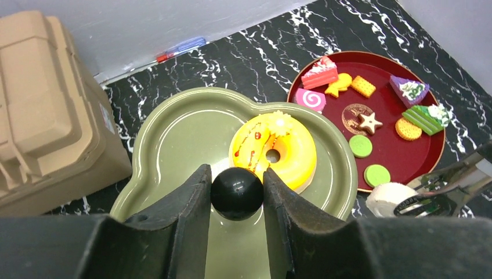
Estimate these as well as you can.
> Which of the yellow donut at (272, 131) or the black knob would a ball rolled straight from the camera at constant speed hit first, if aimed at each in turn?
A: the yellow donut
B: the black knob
B
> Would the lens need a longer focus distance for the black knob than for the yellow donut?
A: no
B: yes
A
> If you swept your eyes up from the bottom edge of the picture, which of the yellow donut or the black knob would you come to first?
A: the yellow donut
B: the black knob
B
